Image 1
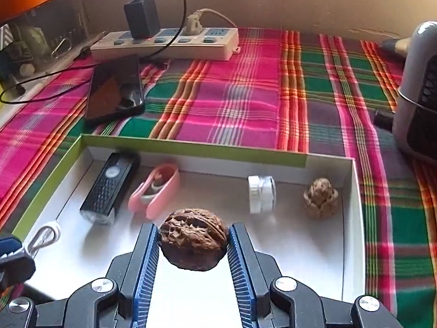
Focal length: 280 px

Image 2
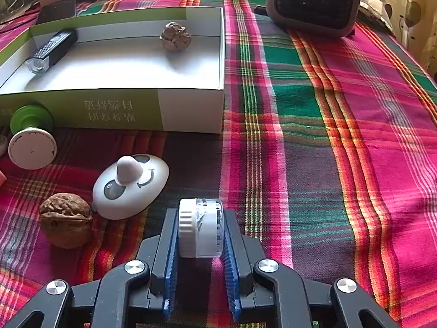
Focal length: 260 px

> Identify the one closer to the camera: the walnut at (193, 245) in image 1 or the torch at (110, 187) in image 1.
Going with the walnut.
